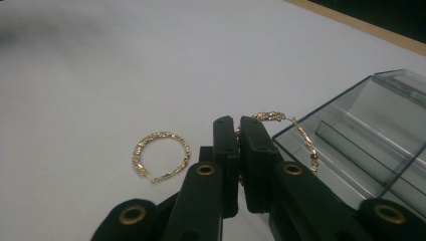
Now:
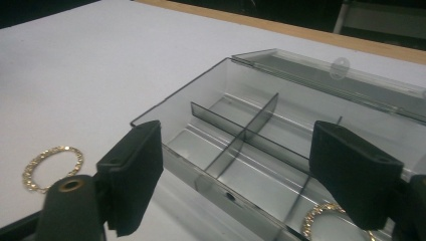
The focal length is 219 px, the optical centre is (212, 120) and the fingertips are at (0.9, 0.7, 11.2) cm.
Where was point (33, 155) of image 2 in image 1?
[140, 134]
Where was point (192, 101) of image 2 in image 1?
[323, 120]
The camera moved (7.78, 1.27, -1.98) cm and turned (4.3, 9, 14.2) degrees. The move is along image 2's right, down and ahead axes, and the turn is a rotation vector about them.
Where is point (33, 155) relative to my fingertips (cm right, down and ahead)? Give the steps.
Same point in image 1: (140, 134)
Lens distortion: small
Corrected for the turn = (140, 134) rotated by (-4.3, -9, -14.2) degrees = (107, 175)
Parallax in x = 107 - 33 = 74 px
Pixels from centre = 107 - 212 = -105 px
Depth = (focal length * move right - pixels from centre * move ahead) / parallax = (219 * 7.78 - (-105) * (-1.98)) / 74 = (1703.82 - 207.9) / 74 = 1495.92 / 74 = 20.2 cm
Right of the camera ≈ -16.7 cm
Down from the camera ≈ 3.3 cm
Offset = (right, down, depth) - fingertips = (-16.7, 3.3, 20.2) - (0.9, 0.7, 11.2) = (-17.6, 2.6, 9.0) cm
Would the fingertips close on that exact spot? no
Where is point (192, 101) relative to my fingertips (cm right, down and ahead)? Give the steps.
Same point in image 1: (323, 120)
Lens distortion: small
Corrected for the turn = (323, 120) rotated by (-4.3, -9, -14.2) degrees = (282, 114)
Parallax in x = 282 - 192 = 90 px
Pixels from centre = 282 - 212 = 70 px
Depth = (focal length * move right - pixels from centre * move ahead) / parallax = (219 * 7.78 - 70 * (-1.98)) / 90 = (1703.82 - (-138.6)) / 90 = 1842.42 / 90 = 20.5 cm
Right of the camera = (x - centre x) * depth / focal length = (192 - 212) * 20.5 / 219 = -1.9 cm
Down from the camera = (y - centre y) * depth / focal length = (101 - 120) * 20.5 / 219 = -1.8 cm
Offset = (right, down, depth) - fingertips = (-1.9, -1.8, 20.5) - (0.9, 0.7, 11.2) = (-2.8, -2.5, 9.3) cm
Would the fingertips close on that exact spot? no
